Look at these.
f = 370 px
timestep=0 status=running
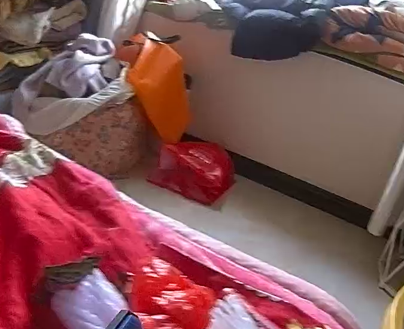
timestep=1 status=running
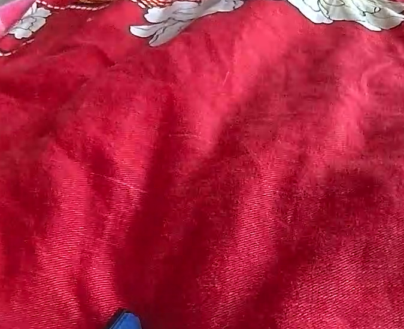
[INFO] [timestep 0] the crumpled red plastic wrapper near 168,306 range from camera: 22.6 cm
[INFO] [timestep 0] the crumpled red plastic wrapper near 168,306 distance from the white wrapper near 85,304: 7.1 cm
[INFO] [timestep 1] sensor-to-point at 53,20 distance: 31.5 cm
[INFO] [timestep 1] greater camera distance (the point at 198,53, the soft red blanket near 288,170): The point at 198,53
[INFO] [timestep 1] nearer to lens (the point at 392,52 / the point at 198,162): The point at 198,162
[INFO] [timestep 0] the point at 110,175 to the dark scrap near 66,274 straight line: 128.1 cm
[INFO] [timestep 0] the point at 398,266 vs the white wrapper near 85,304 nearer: The white wrapper near 85,304
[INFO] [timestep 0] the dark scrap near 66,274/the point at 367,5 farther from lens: The point at 367,5
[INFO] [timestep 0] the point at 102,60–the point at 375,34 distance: 108.1 cm
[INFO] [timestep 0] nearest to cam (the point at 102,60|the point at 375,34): The point at 375,34
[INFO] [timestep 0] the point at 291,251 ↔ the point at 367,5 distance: 102.8 cm
